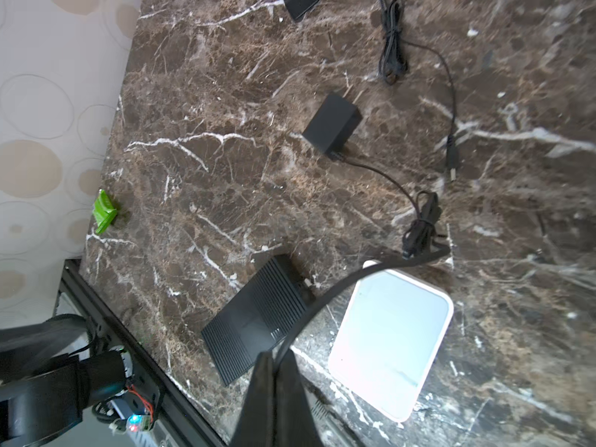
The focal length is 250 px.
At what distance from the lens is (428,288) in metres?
0.201

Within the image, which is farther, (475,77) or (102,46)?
(102,46)

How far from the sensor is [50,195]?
1.553 feet

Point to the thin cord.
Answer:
[345,282]

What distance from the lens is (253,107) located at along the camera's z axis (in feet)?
1.045

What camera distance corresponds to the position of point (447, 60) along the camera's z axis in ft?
0.741

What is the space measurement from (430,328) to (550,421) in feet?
0.291

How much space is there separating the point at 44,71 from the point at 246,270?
52.1 cm

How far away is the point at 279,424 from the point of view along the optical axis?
0.207ft

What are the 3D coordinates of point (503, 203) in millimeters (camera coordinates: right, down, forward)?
(155, -15, 204)

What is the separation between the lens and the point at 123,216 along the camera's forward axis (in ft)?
1.445

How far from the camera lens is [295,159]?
11.25 inches

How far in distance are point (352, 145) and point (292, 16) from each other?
0.578 feet

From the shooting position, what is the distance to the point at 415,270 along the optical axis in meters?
0.226

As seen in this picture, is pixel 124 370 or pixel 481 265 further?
pixel 124 370

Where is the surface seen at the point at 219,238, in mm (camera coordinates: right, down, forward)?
(-106, 19, 329)

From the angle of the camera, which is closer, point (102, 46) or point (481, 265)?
point (481, 265)

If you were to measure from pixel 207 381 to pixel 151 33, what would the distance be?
55.7cm
